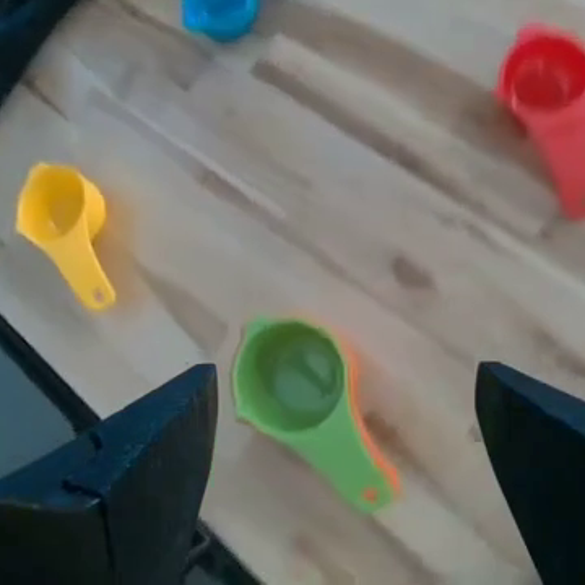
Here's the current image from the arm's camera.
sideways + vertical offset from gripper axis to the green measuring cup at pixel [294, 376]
Left by 17mm; down by 141mm
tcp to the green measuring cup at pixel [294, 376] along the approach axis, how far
Approximately 254mm
